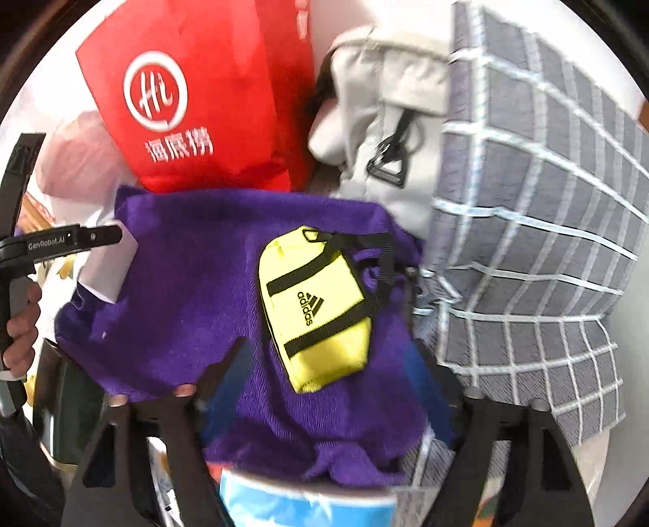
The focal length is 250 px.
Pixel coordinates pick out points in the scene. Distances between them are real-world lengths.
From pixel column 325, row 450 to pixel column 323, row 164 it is twenty-eight centimetres.
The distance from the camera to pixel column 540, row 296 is fifteen centimetres.
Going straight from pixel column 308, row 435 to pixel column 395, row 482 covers seven centimetres.
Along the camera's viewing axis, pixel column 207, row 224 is twenty-four centimetres out.
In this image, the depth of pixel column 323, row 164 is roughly twenty-seven centimetres.
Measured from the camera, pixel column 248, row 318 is nineteen centimetres away.
